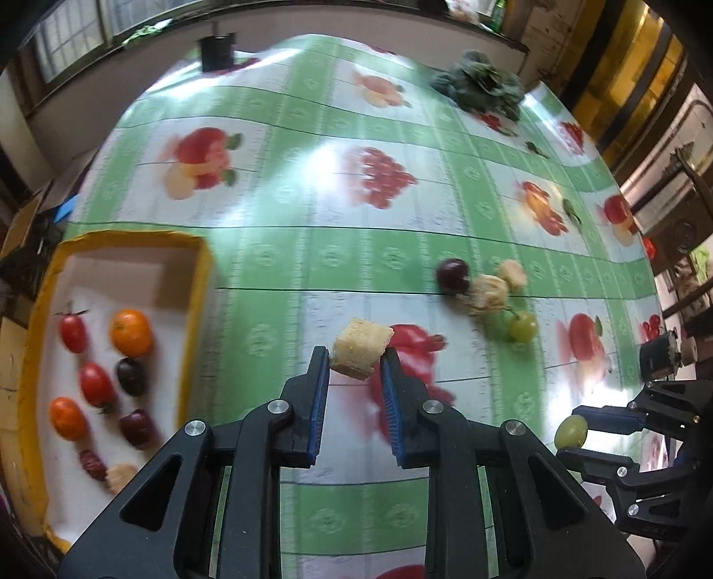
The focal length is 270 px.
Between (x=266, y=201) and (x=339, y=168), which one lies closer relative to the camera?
(x=266, y=201)

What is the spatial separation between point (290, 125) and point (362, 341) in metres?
0.269

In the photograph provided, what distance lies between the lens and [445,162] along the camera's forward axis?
28.2 centimetres

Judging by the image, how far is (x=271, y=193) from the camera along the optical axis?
0.772 feet

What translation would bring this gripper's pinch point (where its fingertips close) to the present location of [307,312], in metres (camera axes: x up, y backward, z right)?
(0.020, -0.062, -0.032)

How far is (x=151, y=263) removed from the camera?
0.184 meters

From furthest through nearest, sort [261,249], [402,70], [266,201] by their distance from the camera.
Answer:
[402,70] → [266,201] → [261,249]

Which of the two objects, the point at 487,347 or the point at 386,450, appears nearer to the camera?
the point at 386,450

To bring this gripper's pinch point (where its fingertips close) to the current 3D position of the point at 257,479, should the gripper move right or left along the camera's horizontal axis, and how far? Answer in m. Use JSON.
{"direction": "left", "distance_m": 0.022}

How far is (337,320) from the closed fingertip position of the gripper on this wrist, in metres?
0.064

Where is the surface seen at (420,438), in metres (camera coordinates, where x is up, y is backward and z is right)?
(-0.043, -0.070, 0.020)

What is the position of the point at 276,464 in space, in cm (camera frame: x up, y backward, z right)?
(-4.7, -6.2, -2.1)

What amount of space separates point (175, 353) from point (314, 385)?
0.136 m

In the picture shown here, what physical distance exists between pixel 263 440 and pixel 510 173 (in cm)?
38.1

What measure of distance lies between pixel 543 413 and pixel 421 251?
0.178 metres

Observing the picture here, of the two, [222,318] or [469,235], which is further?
[469,235]

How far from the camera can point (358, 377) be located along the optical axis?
119mm

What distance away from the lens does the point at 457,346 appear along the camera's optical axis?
19.2 cm

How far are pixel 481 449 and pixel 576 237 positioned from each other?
344mm

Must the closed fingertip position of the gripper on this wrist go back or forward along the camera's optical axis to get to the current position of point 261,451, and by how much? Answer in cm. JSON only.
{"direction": "back", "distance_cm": 7.1}

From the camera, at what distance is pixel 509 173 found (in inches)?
11.65

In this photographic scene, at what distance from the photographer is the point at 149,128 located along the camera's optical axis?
0.690 feet

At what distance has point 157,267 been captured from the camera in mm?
185

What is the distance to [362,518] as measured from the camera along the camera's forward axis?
5.25 inches

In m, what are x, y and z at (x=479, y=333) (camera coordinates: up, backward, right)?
(-0.033, -0.198, 0.099)

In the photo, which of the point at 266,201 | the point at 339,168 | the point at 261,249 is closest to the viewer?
the point at 261,249

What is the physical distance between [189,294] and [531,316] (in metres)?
0.268
